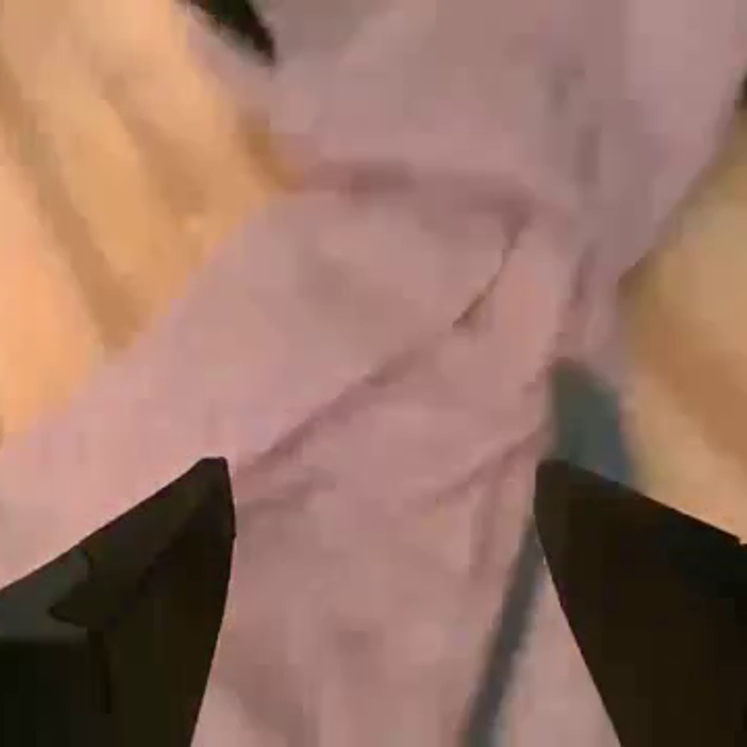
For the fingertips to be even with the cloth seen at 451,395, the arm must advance 15.3 centimeters.
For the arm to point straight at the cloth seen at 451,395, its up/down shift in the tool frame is 4.6 centimeters down.
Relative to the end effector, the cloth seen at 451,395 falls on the right.
